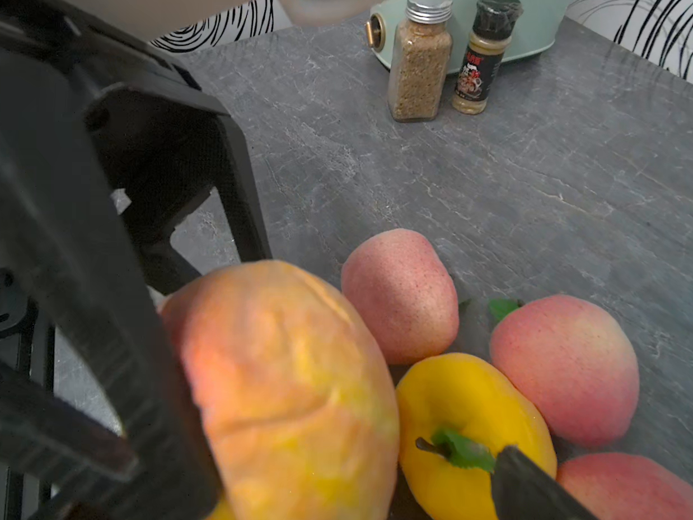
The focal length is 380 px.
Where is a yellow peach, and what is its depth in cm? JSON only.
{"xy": [466, 420], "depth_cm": 17.6}
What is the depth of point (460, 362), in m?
0.200
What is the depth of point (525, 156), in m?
0.382
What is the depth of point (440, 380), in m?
0.193
